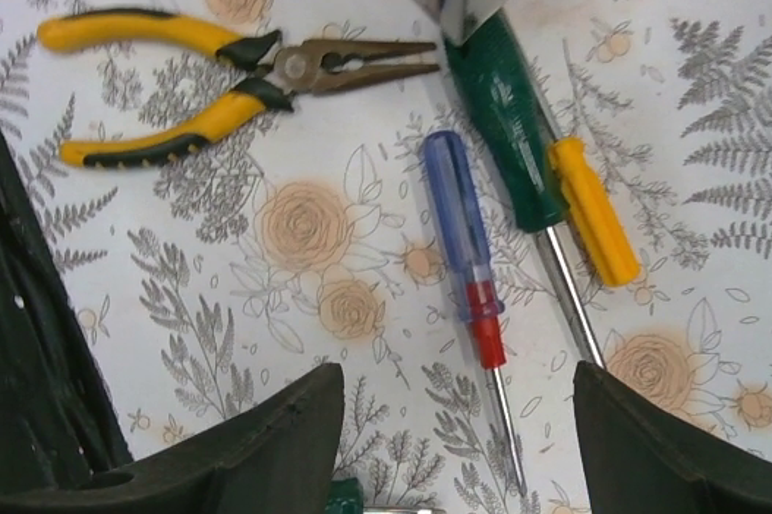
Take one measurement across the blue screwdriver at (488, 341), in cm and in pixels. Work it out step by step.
Real span ≈ 16.8 cm
Edges: (438, 131), (525, 494)
Span in pixels = √((525 − 438)² + (494 − 131)²) = 373 px
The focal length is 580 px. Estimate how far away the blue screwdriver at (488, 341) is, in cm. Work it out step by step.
Distance = focal length × real span / span in pixels = 580 × 16.8 / 373 = 26.1 cm
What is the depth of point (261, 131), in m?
0.25
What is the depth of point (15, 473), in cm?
25.4
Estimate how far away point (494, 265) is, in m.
0.26
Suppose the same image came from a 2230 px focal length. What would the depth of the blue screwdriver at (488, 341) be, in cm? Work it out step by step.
Distance = focal length × real span / span in pixels = 2230 × 16.8 / 373 = 100.4 cm
